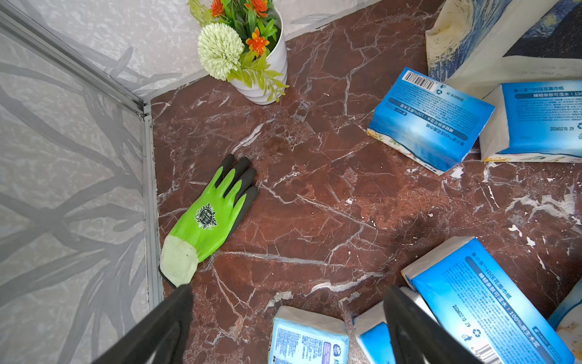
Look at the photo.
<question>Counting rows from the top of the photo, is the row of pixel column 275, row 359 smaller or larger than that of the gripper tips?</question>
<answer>larger</answer>
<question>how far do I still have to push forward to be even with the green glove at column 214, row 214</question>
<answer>9.6 in</answer>
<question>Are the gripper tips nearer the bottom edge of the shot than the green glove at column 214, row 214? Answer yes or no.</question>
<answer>yes</answer>
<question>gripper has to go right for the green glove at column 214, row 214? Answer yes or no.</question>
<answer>no</answer>
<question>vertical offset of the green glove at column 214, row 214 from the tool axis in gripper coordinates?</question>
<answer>5.1 in down</answer>
